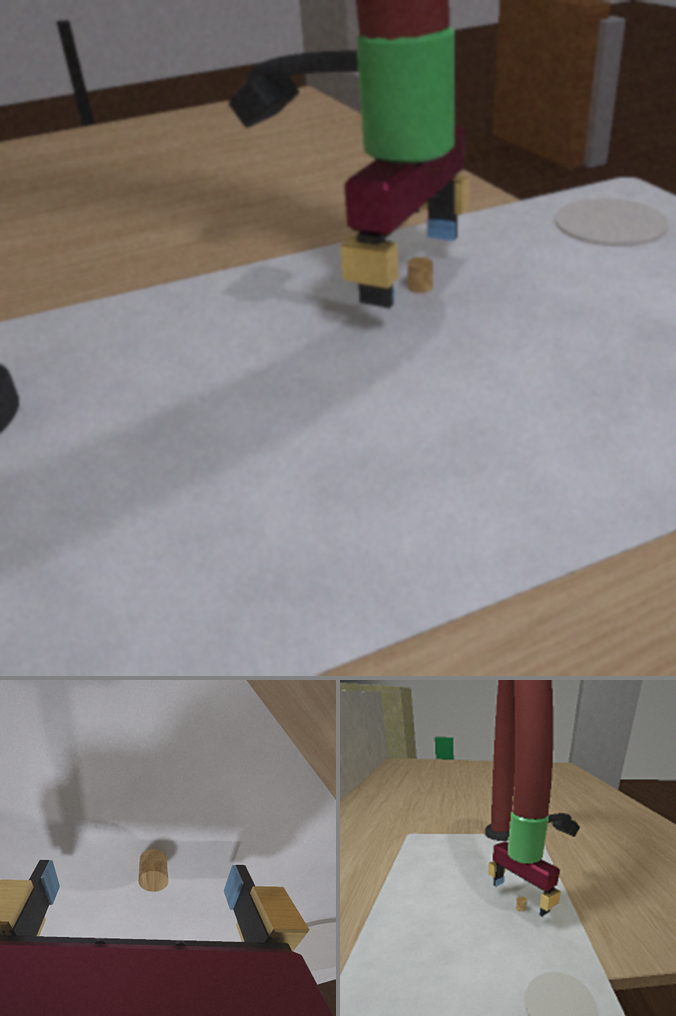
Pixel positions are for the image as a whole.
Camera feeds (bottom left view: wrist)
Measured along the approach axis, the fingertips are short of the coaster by 1.5 cm.
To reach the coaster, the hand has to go right.
